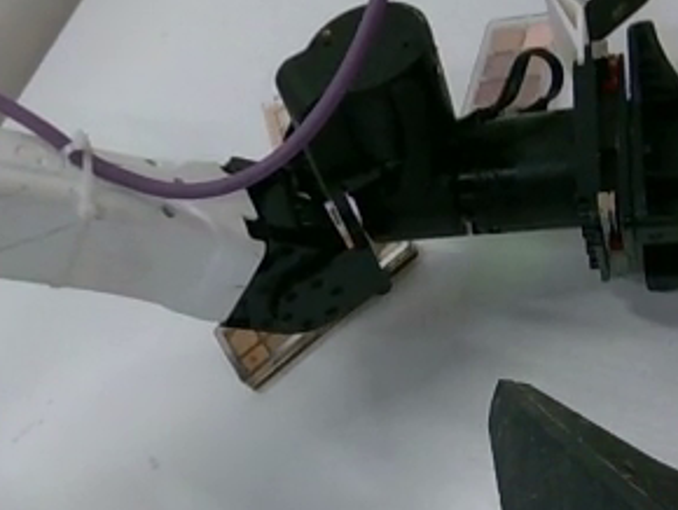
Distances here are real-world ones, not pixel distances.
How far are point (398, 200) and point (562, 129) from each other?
78 millimetres

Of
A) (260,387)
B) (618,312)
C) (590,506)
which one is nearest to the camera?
(590,506)

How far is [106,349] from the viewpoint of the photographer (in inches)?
24.58

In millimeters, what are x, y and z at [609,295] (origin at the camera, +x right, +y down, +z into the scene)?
(133, 21, 468)

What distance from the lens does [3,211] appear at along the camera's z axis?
0.35 metres

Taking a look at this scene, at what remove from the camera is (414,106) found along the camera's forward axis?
39.4 centimetres

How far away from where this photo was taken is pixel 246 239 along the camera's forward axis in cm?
41.6

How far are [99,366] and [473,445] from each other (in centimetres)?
28.2

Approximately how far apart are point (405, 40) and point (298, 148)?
63 mm

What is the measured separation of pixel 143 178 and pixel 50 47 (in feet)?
2.08

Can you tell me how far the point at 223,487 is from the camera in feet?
1.71

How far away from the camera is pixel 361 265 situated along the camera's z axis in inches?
17.39

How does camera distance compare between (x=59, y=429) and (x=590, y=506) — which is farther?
(x=59, y=429)

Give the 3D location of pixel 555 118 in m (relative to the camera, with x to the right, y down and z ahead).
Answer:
(0.096, -0.061, 0.421)

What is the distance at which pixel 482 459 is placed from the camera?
1.494 ft

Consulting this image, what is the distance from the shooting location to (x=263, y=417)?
1.742 ft

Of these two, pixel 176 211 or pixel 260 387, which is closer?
pixel 176 211

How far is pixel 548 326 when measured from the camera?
47.5 centimetres

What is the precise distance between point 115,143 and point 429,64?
41.8 cm

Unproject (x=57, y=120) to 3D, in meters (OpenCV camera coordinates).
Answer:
(-0.252, -0.120, 0.807)

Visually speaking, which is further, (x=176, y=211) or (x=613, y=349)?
(x=613, y=349)

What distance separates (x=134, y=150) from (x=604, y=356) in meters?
0.42

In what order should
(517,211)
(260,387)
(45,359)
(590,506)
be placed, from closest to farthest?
(590,506) < (517,211) < (260,387) < (45,359)
